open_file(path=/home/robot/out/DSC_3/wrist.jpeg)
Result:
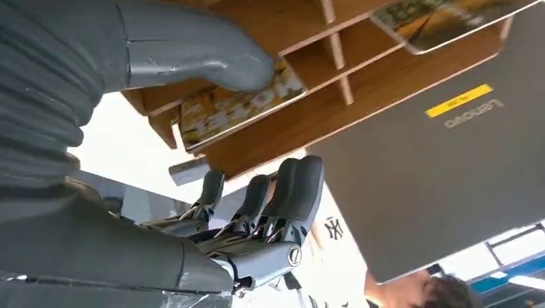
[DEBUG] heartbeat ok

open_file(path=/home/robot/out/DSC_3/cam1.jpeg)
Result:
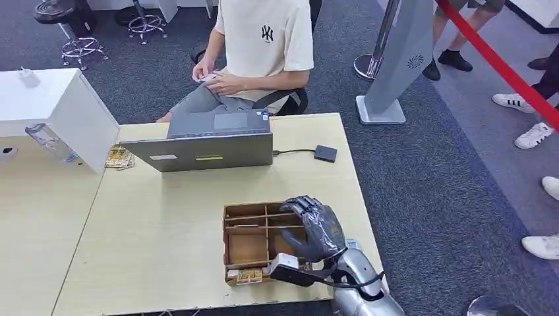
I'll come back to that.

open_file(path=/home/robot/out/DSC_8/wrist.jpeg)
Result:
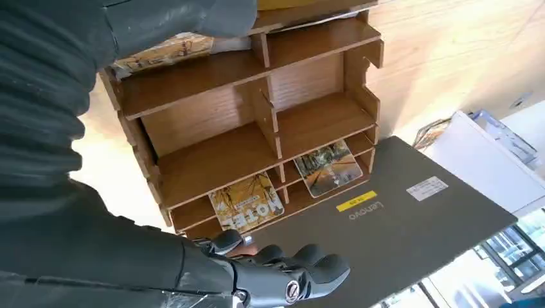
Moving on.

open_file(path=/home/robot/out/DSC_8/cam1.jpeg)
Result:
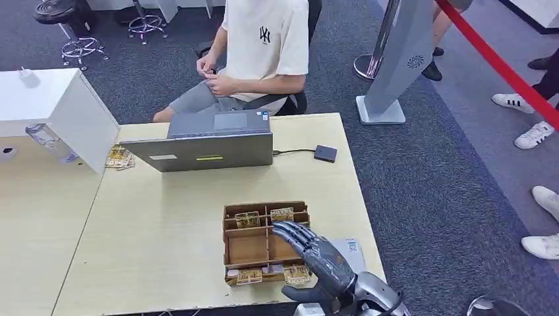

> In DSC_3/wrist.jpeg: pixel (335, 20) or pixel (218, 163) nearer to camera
pixel (335, 20)
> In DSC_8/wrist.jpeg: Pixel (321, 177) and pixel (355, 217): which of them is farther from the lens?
pixel (355, 217)
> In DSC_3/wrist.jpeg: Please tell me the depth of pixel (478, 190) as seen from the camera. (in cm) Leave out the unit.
25.0
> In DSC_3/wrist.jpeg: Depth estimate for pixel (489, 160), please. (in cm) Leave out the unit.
26.0
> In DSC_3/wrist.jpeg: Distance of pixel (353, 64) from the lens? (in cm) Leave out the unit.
14.6
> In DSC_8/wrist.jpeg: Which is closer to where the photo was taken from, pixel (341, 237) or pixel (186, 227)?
pixel (186, 227)
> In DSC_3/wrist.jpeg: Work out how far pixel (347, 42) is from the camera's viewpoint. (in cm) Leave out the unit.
15.1
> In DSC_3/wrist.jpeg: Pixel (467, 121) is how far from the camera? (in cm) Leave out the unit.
28.7
